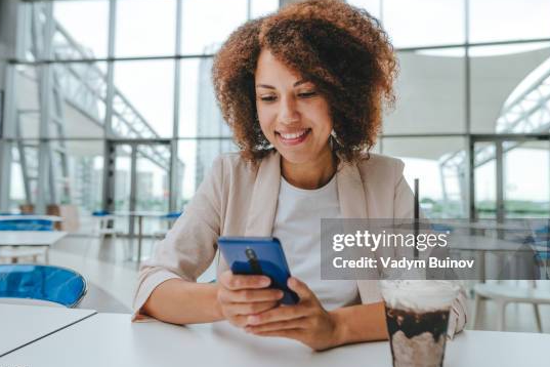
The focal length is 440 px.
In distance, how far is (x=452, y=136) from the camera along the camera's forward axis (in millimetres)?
7759

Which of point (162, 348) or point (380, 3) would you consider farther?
point (380, 3)

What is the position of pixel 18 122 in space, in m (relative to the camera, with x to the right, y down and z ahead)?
(-5.53, -1.32, 9.37)

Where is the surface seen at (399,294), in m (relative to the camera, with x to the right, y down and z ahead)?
(0.18, 0.16, 0.63)

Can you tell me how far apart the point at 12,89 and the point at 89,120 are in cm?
193

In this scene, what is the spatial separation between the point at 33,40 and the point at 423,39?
8.03 m

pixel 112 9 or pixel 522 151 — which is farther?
pixel 112 9

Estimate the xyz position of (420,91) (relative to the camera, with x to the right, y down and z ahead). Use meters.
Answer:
(2.58, -1.63, 7.88)

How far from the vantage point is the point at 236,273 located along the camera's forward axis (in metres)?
0.72

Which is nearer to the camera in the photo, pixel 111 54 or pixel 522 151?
pixel 522 151

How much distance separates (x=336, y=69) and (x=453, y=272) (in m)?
0.63

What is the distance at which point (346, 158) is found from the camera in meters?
1.29

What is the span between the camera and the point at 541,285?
13.6 feet

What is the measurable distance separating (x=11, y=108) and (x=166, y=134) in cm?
359

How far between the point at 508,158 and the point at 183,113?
5.93m

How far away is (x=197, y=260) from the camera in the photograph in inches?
45.3

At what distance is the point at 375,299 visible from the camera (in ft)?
3.56

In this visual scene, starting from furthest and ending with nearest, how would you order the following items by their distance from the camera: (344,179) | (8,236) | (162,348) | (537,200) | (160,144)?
(160,144)
(537,200)
(8,236)
(344,179)
(162,348)

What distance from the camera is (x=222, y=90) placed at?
1.40m

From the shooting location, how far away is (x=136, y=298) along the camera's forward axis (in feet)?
3.18

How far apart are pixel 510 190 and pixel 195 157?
5690 mm

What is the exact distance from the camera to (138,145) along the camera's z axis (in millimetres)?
8965

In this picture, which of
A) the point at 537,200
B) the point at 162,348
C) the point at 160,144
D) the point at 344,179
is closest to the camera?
the point at 162,348
